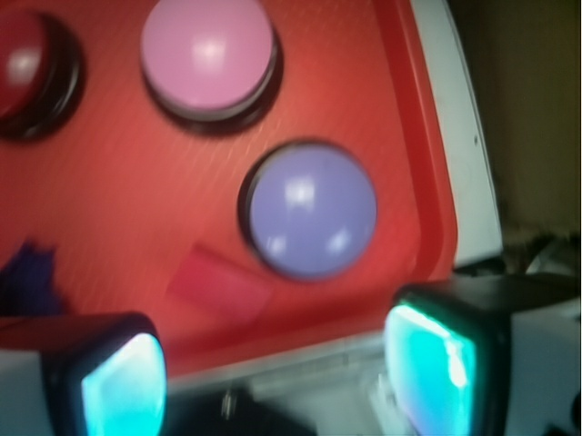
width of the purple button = 7.4 centimeters
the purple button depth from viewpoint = 16.0 centimeters
